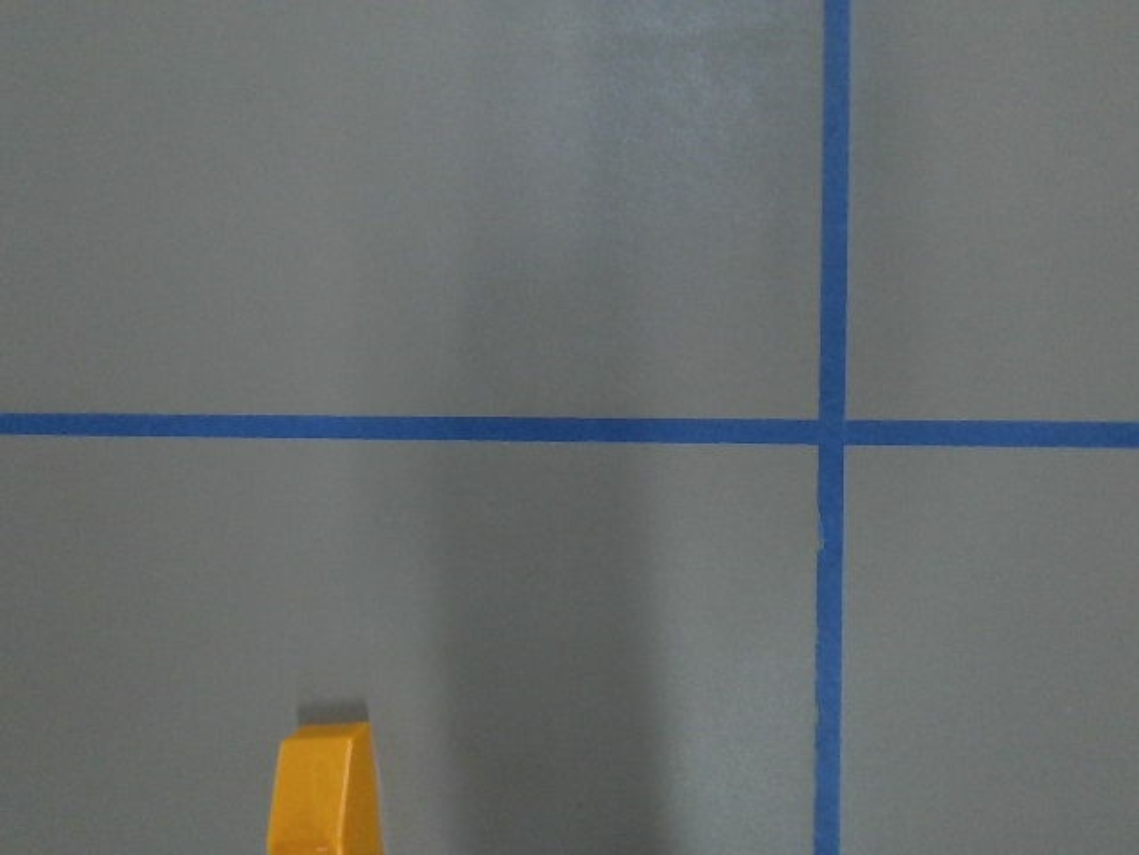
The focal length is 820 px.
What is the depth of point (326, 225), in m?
0.351
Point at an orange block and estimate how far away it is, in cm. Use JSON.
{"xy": [326, 793], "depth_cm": 31.9}
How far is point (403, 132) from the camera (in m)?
0.346
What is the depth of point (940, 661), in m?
0.318
